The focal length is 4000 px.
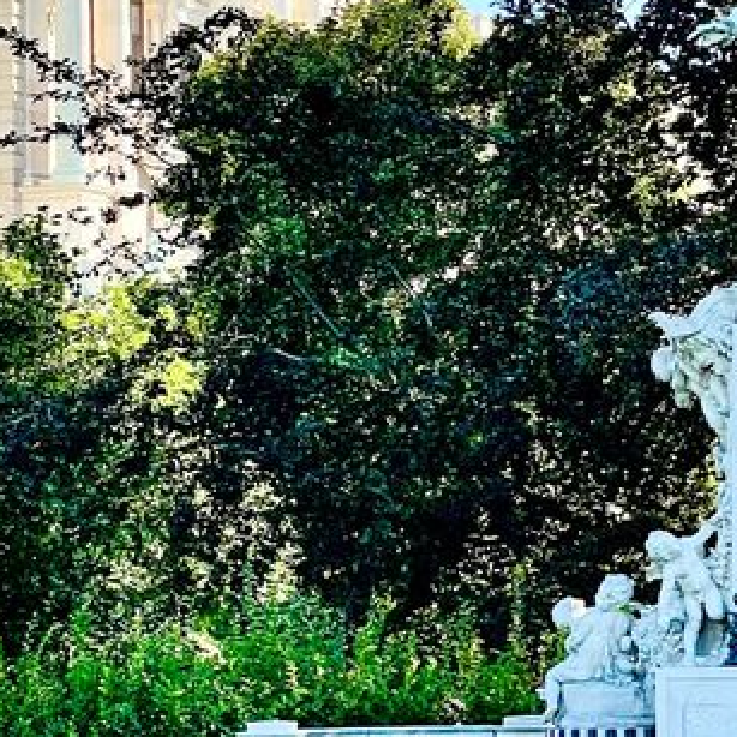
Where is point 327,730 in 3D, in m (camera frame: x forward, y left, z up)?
(22.31, 0.23, -2.01)

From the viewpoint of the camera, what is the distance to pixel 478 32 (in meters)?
63.1

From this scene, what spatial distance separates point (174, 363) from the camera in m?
34.3

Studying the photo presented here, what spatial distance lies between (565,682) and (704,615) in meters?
0.91

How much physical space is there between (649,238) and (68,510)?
577 centimetres

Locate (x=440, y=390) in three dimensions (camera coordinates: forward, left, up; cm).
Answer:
(3199, -58, -17)

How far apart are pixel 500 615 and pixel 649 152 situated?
3.92m

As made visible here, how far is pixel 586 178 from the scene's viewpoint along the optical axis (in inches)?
1235

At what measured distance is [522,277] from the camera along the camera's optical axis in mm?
31626

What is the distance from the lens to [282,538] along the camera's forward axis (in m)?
33.0

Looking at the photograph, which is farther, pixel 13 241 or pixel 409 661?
pixel 13 241

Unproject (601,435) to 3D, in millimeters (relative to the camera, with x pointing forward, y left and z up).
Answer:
(30951, -1801, -521)

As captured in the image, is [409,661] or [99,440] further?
[99,440]

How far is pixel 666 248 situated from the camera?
30.2 m

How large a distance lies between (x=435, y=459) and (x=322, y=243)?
2963 millimetres

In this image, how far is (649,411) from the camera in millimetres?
30837

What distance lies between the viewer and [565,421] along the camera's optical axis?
102 feet

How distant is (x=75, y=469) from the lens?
33411 mm

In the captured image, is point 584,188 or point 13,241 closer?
point 584,188

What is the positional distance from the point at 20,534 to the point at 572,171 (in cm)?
593

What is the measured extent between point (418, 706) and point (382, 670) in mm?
836
